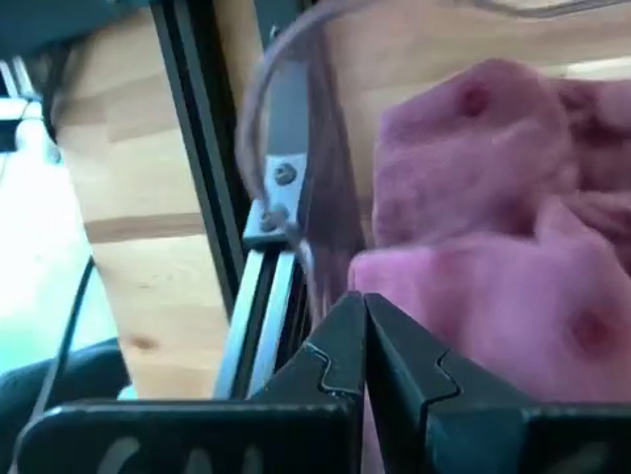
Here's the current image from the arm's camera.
The z-distance from the camera to the point at (530,108) is 129 mm.
The camera is separated from the point at (600,217) by 128 mm.
The distance of the point at (331,109) from the point at (600,217) is about 111 mm.
Given the point at (188,111) and the point at (66,184), the farther one from the lens is the point at (66,184).
The segment joining the point at (0,50) and the point at (530,108) has a length of 287 mm.
From where the picture was taken, the point at (267,237) is about 148 mm away.
As for the point at (0,50) and the point at (331,109), the farther away is the point at (0,50).
